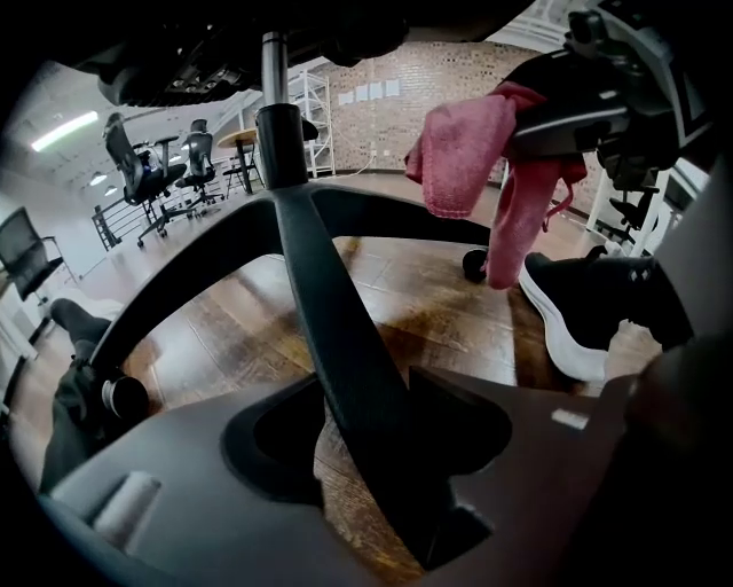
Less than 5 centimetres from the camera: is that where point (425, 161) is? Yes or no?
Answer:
no
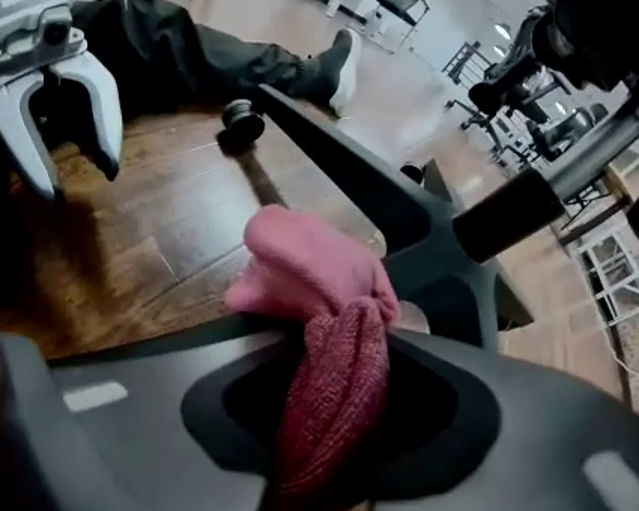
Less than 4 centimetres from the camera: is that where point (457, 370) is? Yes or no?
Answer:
no
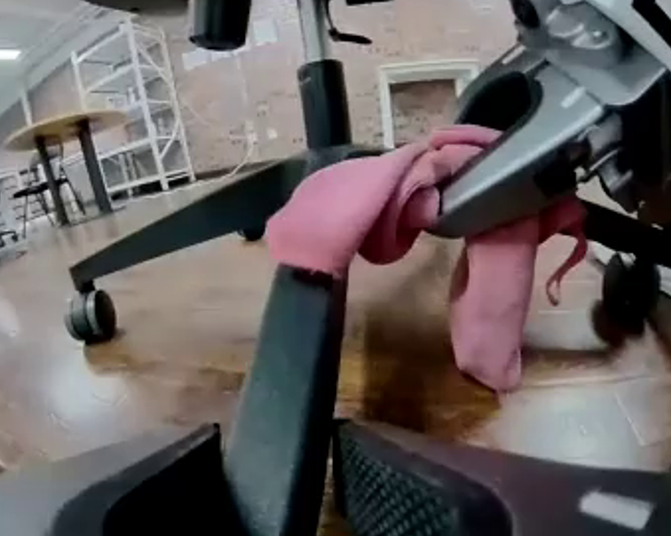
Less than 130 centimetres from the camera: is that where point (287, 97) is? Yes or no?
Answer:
no
